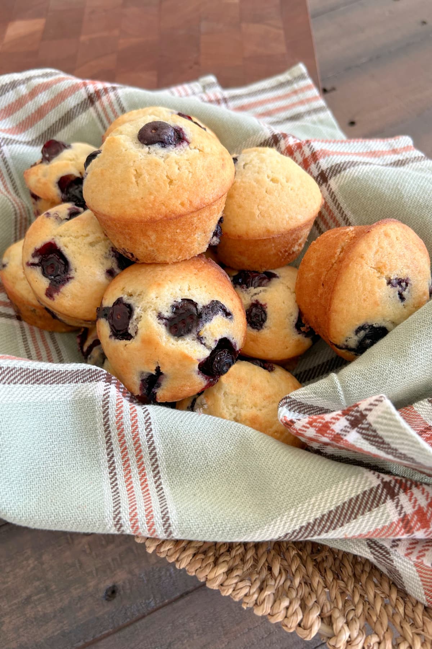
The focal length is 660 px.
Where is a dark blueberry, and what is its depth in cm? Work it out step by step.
Location: (52, 266)
Endpoints: (44, 243), (59, 290)
Apparent size = sqrt((59 - 44)^2 + (290 - 243)^2) = 49 px
True size ≈ 2.4 cm
Distance = focal length * true size / apparent size = 660 * 2.4 / 49 = 32.3 cm
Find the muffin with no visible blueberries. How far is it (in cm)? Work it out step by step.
Location: (267, 211)
Endpoints: (251, 269), (282, 155)
Apparent size = sqrt((282 - 251)^2 + (269 - 155)^2) = 118 px
True size ≈ 5.9 cm
Distance = focal length * true size / apparent size = 660 * 5.9 / 118 = 33.0 cm
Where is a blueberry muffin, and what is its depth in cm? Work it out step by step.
Location: (171, 327)
Endpoints: (109, 360), (235, 292)
Apparent size = sqrt((235 - 109)^2 + (360 - 292)^2) = 143 px
True size ≈ 6.5 cm
Distance = focal length * true size / apparent size = 660 * 6.5 / 143 = 30.0 cm
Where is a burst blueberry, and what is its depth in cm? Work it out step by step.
Location: (161, 134)
Endpoints: (138, 133), (185, 136)
Apparent size = sqrt((185 - 138)^2 + (136 - 133)^2) = 47 px
True size ≈ 2.2 cm
Distance = focal length * true size / apparent size = 660 * 2.2 / 47 = 30.9 cm
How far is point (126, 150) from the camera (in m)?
0.298
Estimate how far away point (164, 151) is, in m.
0.296
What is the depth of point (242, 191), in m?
0.332
